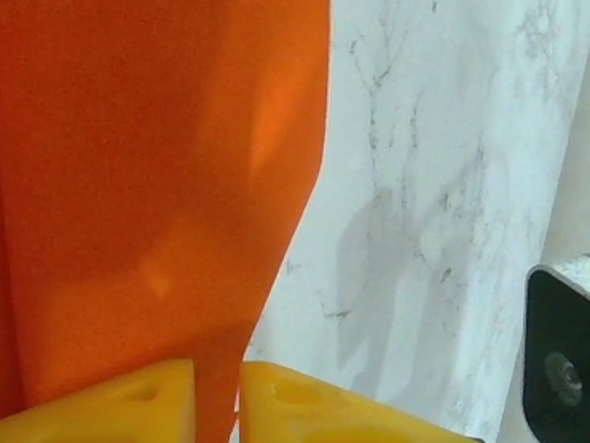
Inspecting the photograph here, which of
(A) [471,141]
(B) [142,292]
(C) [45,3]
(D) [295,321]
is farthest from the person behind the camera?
(A) [471,141]

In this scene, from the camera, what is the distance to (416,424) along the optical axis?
0.074 meters

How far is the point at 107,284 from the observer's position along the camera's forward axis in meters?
0.078

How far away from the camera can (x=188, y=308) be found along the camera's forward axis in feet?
0.297

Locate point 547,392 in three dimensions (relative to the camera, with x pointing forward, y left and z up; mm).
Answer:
(130, -49, -33)

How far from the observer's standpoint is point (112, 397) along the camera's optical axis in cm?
7.5

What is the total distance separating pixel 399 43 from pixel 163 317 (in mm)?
112

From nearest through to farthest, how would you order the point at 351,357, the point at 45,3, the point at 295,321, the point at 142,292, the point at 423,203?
the point at 45,3, the point at 142,292, the point at 295,321, the point at 351,357, the point at 423,203

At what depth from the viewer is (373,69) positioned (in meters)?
0.156

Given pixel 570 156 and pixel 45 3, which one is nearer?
pixel 45 3

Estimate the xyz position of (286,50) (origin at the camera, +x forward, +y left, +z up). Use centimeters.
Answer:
(9.6, 0.1, 2.6)

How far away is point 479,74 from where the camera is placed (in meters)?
0.257

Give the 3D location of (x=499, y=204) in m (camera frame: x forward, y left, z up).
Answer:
(0.367, -0.113, 0.010)

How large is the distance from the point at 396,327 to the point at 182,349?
0.146 m

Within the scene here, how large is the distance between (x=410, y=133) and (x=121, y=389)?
137 millimetres

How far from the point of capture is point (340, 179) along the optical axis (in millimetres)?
152

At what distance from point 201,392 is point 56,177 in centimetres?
4.3

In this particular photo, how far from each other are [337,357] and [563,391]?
0.064 m

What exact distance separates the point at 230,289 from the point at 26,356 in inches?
1.36

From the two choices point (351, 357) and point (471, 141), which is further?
point (471, 141)

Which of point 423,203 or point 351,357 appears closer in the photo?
point 351,357

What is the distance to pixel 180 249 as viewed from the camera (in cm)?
8.7

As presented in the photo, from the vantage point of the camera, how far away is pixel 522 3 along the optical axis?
1.005ft
